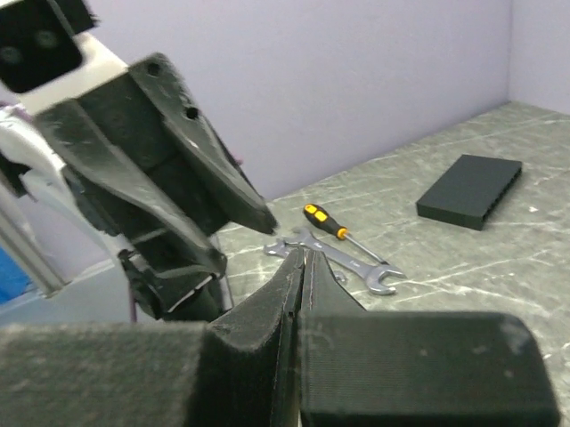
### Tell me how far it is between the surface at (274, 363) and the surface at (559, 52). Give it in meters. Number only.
0.87

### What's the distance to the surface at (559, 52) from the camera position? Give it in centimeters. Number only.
67

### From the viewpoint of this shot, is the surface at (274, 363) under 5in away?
yes

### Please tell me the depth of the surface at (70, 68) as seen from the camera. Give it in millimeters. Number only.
218

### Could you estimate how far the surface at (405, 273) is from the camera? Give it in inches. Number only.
19

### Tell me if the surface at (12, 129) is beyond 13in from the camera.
yes

